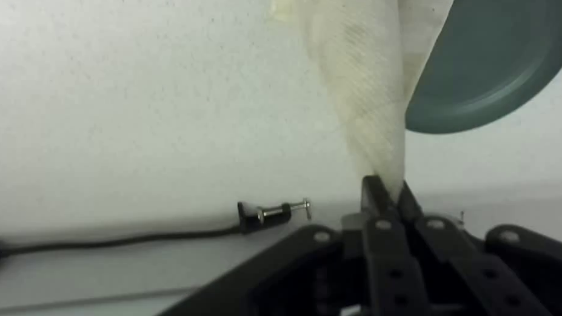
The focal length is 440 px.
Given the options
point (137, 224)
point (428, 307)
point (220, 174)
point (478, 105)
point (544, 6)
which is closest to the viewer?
point (428, 307)

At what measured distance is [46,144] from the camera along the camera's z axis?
600mm

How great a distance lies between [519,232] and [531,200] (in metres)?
0.73

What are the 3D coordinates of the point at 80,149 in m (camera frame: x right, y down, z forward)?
(-0.269, -0.012, 0.610)

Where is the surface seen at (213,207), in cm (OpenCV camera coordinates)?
(-10.8, 7.9, 72.1)

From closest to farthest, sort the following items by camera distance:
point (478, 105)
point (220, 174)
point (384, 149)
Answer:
point (384, 149)
point (478, 105)
point (220, 174)

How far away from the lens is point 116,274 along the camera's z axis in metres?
0.69

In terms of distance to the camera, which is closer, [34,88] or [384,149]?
[384,149]

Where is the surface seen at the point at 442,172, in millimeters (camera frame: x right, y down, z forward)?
(265, 23, 717)

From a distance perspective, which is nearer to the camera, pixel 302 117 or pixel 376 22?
pixel 376 22

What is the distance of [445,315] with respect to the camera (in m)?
0.09

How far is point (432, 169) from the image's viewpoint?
710 mm

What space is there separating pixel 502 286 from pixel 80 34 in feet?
1.65

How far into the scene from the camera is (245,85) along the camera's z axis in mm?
555

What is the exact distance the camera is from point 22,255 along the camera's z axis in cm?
72.7

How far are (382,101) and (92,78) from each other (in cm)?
46.0

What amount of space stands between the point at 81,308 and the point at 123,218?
141mm

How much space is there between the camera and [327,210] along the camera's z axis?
75.1cm

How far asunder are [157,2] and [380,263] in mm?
439

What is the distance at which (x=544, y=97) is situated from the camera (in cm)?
61.6

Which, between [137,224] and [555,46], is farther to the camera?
[137,224]

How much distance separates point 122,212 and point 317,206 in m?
0.31

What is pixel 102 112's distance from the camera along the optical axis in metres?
0.57
